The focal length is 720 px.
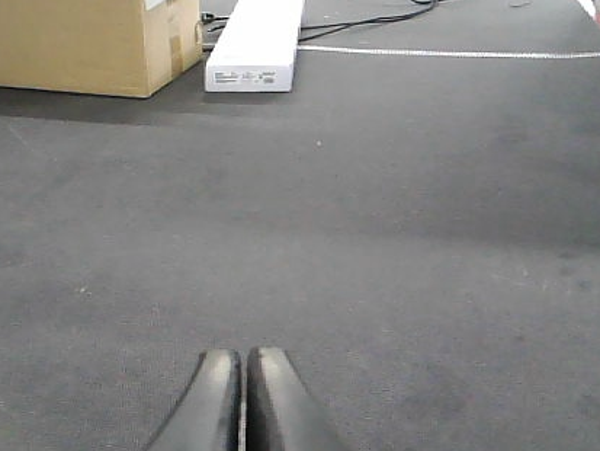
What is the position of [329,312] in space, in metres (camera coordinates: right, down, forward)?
(0.024, 0.073, 0.612)

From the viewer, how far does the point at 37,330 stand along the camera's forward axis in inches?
22.98

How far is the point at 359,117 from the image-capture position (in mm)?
1039

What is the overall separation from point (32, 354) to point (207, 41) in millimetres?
951

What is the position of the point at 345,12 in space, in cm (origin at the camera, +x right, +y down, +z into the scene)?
(10.2, -48.7, 166.2)

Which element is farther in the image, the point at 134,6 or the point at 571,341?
the point at 134,6

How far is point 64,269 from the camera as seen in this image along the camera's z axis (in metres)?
0.668

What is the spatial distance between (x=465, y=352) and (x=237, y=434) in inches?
19.28

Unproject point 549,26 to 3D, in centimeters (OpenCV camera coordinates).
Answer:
(49.3, -39.4, 148.2)

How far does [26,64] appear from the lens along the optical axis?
3.727 ft

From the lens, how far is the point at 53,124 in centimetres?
102.1

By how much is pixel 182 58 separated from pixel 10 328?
73.8cm

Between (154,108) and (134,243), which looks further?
(154,108)

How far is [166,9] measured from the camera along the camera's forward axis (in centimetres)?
113.5

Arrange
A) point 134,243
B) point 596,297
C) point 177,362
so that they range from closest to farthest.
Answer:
point 177,362
point 596,297
point 134,243

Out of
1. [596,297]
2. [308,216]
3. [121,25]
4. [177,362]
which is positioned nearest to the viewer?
[177,362]

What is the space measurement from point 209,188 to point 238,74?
36.3cm

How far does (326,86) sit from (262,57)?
11.3 centimetres

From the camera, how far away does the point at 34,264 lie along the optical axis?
2.217 ft

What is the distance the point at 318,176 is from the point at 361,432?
16.46 inches

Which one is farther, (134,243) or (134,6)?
(134,6)

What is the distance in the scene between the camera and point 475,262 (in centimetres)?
68.5

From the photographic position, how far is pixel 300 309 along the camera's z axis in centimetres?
61.6
